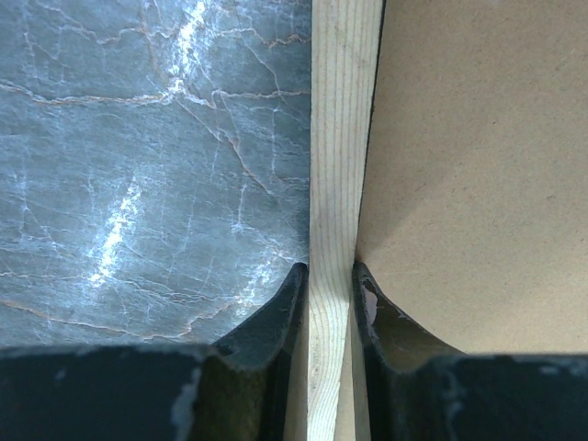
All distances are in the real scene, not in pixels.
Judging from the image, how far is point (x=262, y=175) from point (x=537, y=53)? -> The 3D distance between point (x=262, y=175) and point (x=537, y=53) comes to 8.9 cm.
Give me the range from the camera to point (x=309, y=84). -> The photo places point (x=309, y=84) at a depth of 11.5 cm.
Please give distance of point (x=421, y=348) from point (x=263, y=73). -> The 3D distance between point (x=421, y=348) and point (x=263, y=73) comes to 8.5 cm.
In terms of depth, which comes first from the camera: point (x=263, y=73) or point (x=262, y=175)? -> Of point (x=263, y=73) and point (x=262, y=175), the camera is closer to point (x=263, y=73).
